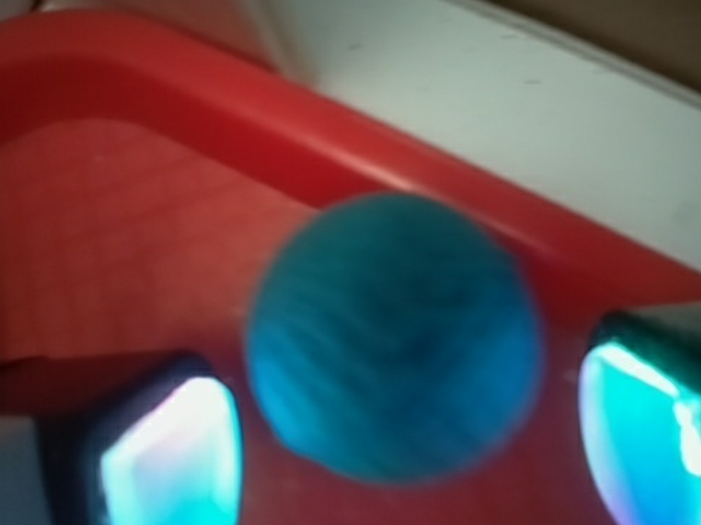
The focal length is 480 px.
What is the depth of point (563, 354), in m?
0.090
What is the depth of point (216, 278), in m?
0.092
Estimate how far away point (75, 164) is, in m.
0.095
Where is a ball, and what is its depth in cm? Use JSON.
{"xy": [396, 330], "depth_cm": 5.3}
